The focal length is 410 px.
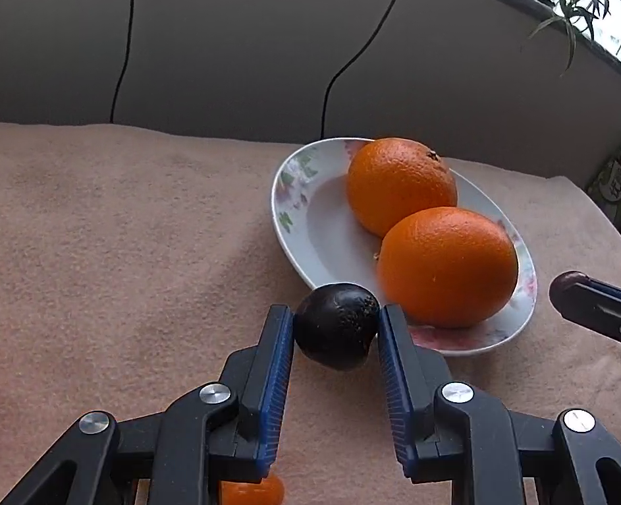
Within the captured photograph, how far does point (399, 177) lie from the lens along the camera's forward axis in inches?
9.10

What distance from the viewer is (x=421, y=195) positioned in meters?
0.231

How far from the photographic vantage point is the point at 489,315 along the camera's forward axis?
0.200 m

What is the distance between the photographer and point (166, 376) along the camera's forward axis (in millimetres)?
168

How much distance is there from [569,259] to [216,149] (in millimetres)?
332

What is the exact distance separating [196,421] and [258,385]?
17 millimetres

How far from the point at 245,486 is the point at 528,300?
0.192 m

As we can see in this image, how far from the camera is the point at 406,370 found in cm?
8.9

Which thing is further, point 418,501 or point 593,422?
point 418,501

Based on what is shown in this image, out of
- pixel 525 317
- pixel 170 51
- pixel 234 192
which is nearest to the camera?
pixel 525 317

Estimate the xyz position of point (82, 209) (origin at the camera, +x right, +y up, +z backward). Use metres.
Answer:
(-0.135, 0.022, -0.212)

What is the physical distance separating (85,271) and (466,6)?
0.482 meters

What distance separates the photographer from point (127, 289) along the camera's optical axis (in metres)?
0.191

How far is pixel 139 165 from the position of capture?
25.1 centimetres

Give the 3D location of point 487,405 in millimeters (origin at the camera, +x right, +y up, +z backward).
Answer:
(37, -33, -76)

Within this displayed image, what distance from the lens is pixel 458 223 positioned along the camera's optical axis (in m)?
0.193

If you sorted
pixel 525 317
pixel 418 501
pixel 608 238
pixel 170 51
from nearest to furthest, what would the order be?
pixel 418 501, pixel 525 317, pixel 170 51, pixel 608 238

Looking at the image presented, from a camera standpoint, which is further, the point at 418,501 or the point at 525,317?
the point at 525,317

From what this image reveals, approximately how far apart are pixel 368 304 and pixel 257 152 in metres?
0.211

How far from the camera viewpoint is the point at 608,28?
131.2 centimetres

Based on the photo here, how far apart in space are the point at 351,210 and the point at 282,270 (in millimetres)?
64

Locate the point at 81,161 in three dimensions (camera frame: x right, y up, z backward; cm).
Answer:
(-15.5, 5.7, -23.6)

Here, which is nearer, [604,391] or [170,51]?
[604,391]
